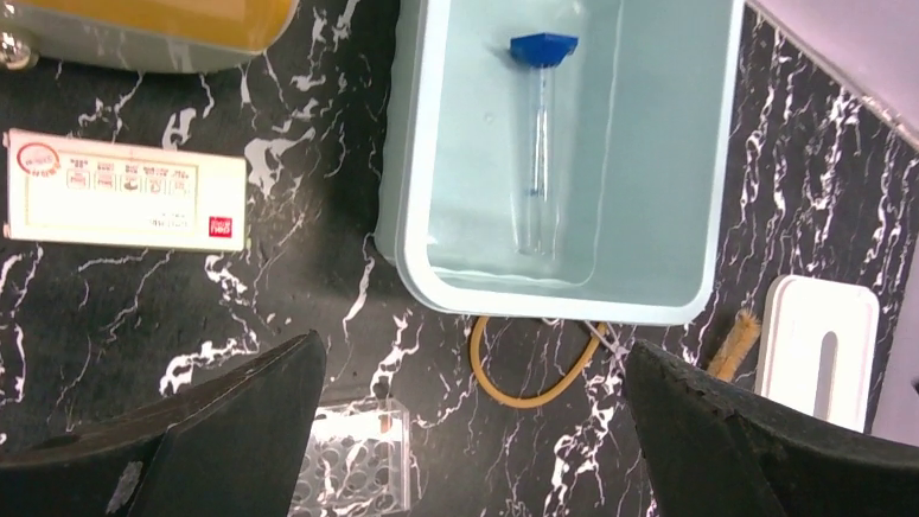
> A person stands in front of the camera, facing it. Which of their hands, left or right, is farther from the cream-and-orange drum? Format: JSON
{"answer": "left"}
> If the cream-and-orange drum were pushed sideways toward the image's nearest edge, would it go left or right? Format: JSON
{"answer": "left"}
